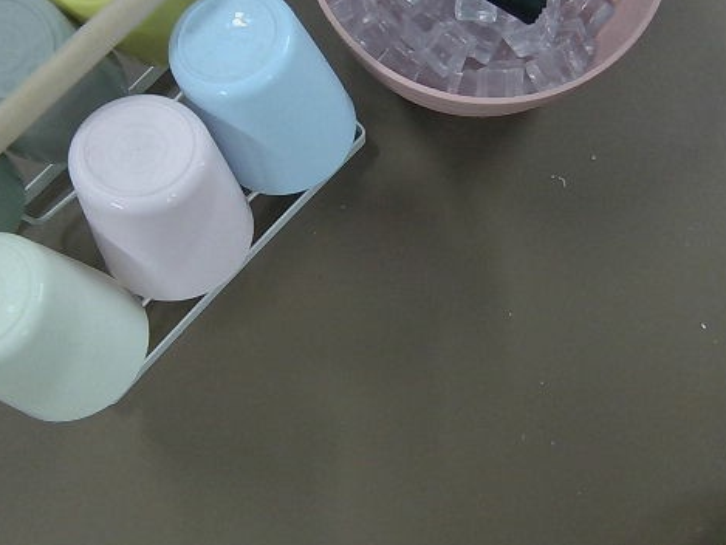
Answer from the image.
Question: Let me check the distance from the pink ice bowl located at x=471, y=81 to pixel x=349, y=268. (Unit: cm) Roughly is fine. Not visible? Then just say not visible.
Answer: Roughly 13 centimetres

Question: In three-dimensional space, how far apart are pixel x=192, y=50 and pixel x=520, y=336? (Unit: cm) Roughly is fine.
Answer: Roughly 25 centimetres

Question: What distance is pixel x=412, y=517 from the camera at? (Unit: cm) Roughly is fine.
Answer: Roughly 43 centimetres

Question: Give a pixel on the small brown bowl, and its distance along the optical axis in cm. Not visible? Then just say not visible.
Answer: not visible

